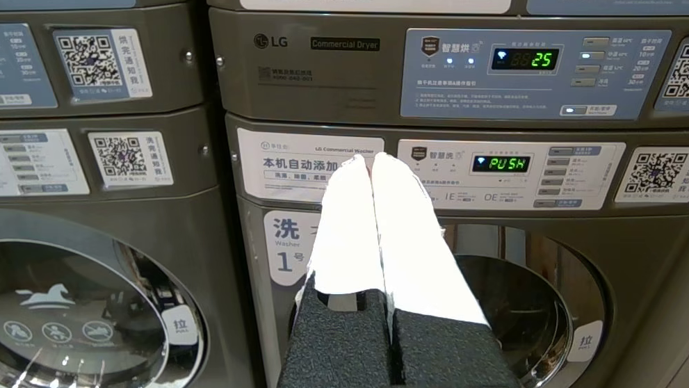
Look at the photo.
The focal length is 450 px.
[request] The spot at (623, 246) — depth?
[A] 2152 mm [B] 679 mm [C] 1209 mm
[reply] [B]
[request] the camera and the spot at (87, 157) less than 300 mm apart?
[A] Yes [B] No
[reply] [B]
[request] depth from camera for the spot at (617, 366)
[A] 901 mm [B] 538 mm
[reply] [A]
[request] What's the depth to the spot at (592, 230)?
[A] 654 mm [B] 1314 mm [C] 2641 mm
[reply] [A]
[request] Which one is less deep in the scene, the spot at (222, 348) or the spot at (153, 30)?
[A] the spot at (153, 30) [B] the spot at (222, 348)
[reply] [A]
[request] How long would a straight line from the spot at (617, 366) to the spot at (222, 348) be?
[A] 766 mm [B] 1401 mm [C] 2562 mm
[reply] [A]
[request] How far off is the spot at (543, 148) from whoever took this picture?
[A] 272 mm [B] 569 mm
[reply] [B]
